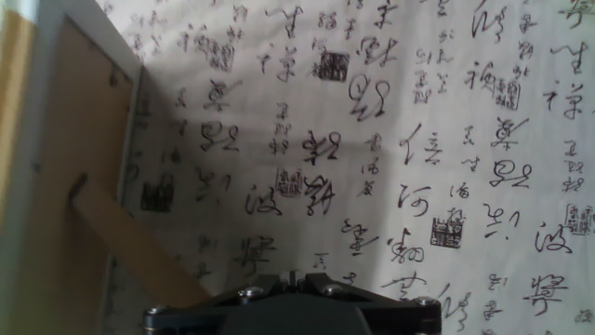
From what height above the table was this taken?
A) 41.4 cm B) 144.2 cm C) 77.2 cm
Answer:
A
